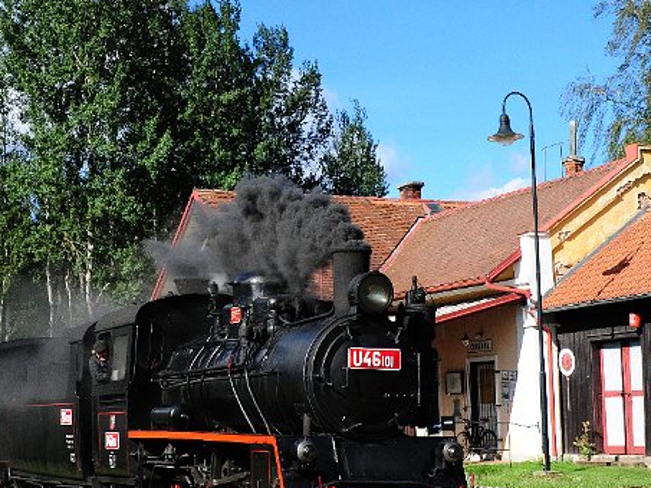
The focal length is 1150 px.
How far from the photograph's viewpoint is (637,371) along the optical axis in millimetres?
23092

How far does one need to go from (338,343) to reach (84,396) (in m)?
5.29

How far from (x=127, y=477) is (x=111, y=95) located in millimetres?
18533

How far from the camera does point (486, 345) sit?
88.3ft

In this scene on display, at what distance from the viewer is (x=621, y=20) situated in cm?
3382

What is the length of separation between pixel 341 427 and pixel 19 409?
8.26 meters

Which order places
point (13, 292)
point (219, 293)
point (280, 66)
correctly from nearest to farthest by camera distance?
point (219, 293) → point (280, 66) → point (13, 292)

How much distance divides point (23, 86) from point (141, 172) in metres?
3.89

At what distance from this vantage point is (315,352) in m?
10.5

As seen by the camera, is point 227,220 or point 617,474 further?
point 617,474

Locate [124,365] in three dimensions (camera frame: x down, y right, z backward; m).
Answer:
(1.44, -2.38, -13.46)

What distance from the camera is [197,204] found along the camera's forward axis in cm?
2964

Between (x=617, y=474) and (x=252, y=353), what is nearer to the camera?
(x=252, y=353)

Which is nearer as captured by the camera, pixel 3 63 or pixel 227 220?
pixel 227 220

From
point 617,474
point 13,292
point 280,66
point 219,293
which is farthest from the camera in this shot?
point 13,292

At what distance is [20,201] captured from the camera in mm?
30116

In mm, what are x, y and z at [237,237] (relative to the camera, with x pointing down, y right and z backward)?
(-82, -1128, -14716)

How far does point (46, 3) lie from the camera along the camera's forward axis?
30931 mm

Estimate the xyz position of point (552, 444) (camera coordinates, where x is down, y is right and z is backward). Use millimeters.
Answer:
(4311, 4866, -24903)

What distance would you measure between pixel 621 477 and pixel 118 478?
10.1 metres

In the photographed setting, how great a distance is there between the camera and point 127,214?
29613mm

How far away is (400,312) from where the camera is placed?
11146mm

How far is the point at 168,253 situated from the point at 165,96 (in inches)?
684
